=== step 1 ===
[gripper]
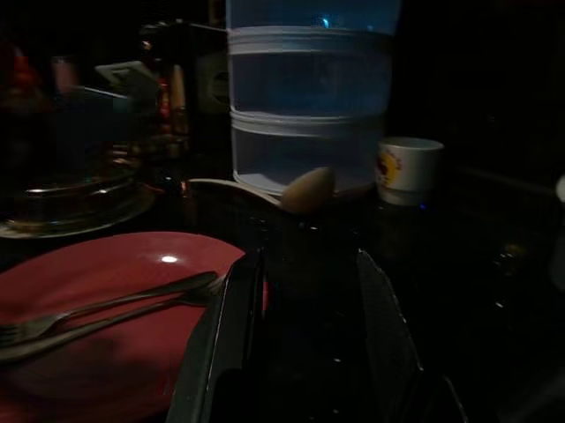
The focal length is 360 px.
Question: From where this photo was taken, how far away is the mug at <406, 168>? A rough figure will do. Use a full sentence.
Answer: Along the camera's viewing axis, the mug at <406, 168> is 19 inches out.

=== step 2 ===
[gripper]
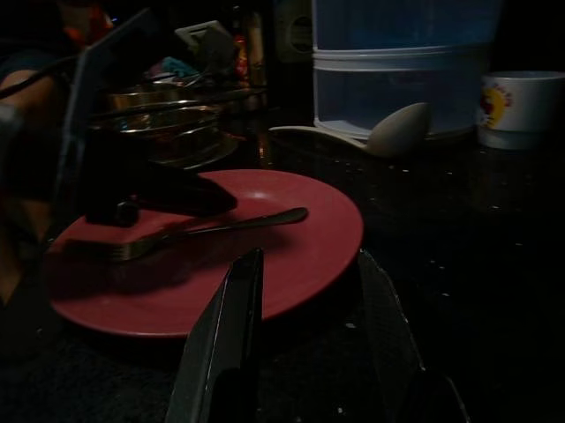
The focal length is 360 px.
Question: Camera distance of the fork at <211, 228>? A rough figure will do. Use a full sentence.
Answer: From the look of it, the fork at <211, 228> is 11 inches from the camera.

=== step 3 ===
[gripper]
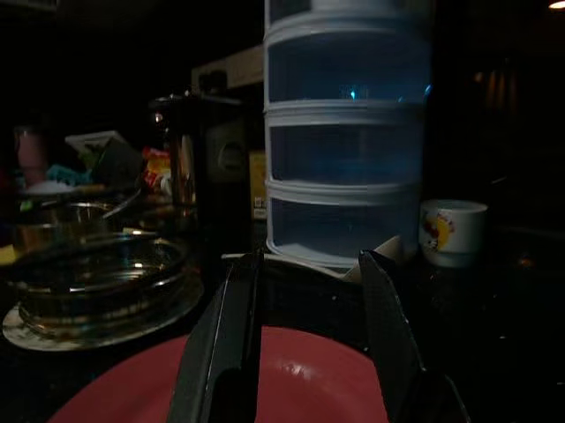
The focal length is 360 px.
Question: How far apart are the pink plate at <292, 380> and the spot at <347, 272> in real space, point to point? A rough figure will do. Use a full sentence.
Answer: The actual distance between the pink plate at <292, 380> and the spot at <347, 272> is close to 7 inches.

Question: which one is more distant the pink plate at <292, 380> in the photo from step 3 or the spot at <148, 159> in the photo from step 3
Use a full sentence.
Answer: Between the pink plate at <292, 380> in the photo from step 3 and the spot at <148, 159> in the photo from step 3, the greater distance from the camera belongs to the spot at <148, 159> in the photo from step 3.

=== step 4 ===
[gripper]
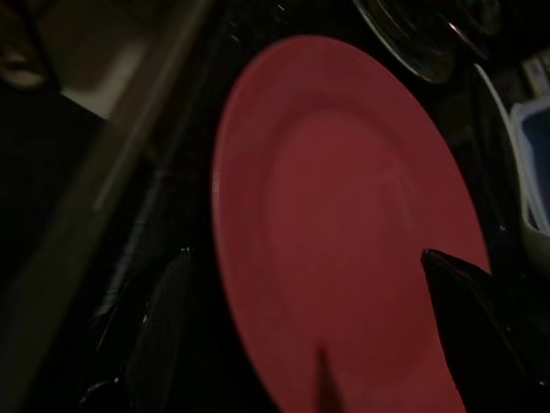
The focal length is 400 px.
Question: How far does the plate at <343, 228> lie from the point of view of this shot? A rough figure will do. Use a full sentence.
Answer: Relative to the camera, the plate at <343, 228> sits at a depth of 8 inches.

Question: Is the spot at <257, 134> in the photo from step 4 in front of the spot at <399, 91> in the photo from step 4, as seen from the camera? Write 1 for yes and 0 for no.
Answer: 1

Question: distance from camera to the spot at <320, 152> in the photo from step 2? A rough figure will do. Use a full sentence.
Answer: The range from the camera to the spot at <320, 152> in the photo from step 2 is 18 inches.

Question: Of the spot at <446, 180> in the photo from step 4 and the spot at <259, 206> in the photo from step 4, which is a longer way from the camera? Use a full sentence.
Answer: Given the spot at <446, 180> in the photo from step 4 and the spot at <259, 206> in the photo from step 4, the farther one from the lens is the spot at <446, 180> in the photo from step 4.

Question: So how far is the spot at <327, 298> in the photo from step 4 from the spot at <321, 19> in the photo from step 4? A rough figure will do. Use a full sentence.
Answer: A string stretched from the spot at <327, 298> in the photo from step 4 to the spot at <321, 19> in the photo from step 4 would measure 7 inches.

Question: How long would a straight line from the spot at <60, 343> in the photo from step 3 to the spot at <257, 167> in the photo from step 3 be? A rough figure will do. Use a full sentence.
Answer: The spot at <257, 167> in the photo from step 3 lies at a distance from the spot at <60, 343> in the photo from step 3 of about 20 inches.

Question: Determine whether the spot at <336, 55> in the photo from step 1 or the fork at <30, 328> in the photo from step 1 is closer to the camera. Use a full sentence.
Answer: Looking at the spot at <336, 55> in the photo from step 1 and the fork at <30, 328> in the photo from step 1, what sits nearer the lens is the fork at <30, 328> in the photo from step 1.

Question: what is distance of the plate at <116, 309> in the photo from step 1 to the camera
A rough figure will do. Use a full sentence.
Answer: From the look of it, the plate at <116, 309> in the photo from step 1 is 11 inches from the camera.

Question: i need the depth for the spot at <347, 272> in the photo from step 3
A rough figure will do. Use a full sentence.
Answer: Along the camera's viewing axis, the spot at <347, 272> in the photo from step 3 is 17 inches out.

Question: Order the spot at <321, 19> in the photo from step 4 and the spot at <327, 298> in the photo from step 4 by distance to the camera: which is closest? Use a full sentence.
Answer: Between the spot at <321, 19> in the photo from step 4 and the spot at <327, 298> in the photo from step 4, the one that comes first in depth is the spot at <327, 298> in the photo from step 4.

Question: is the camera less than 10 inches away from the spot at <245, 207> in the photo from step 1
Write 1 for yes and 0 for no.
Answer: 0

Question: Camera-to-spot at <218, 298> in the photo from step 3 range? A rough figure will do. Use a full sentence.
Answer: From where the picture was taken, the spot at <218, 298> in the photo from step 3 is about 3 inches away.

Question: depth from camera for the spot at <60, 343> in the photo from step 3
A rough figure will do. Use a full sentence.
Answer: Relative to the camera, the spot at <60, 343> in the photo from step 3 sits at a depth of 12 inches.

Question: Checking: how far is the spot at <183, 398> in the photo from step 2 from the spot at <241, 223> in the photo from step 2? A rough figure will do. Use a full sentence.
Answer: The actual distance between the spot at <183, 398> in the photo from step 2 and the spot at <241, 223> in the photo from step 2 is close to 9 inches.

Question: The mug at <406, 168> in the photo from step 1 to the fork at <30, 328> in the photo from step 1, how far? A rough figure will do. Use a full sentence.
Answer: Measured point to point, the mug at <406, 168> in the photo from step 1 and the fork at <30, 328> in the photo from step 1 are 17 inches apart.

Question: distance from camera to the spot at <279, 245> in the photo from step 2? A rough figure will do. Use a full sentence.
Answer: The spot at <279, 245> in the photo from step 2 appears at a camera distance of 10 inches.

